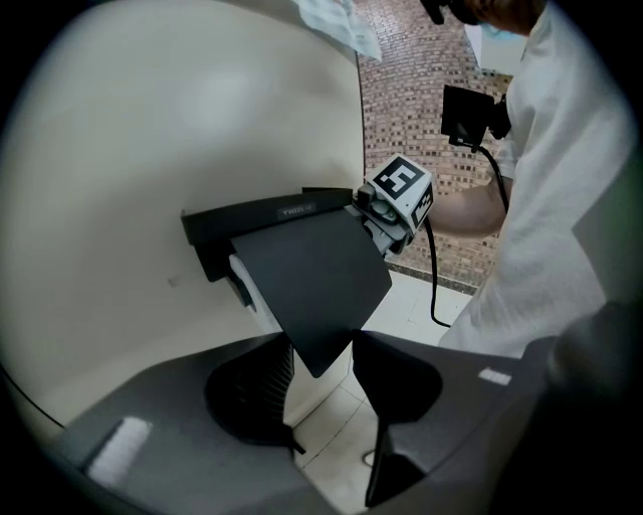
how far apart the holder at 263,214 and the point at 223,217
~2.8 centimetres
Between the point at 188,221 and the point at 293,299, what's the distance?
~8.1 centimetres
how far away is the point at 372,339 from the point at 399,321
~153.3 centimetres
How much farther from the viewer is the point at 399,321 than the point at 223,217?
~120.2 centimetres
Is the distance from the camera to the point at 300,180 greater than the distance to the holder at 263,214? Write 1 for yes and 0 for no.
1
Estimate the distance that separates the point at 300,180 and the point at 234,327.
~26.7 centimetres
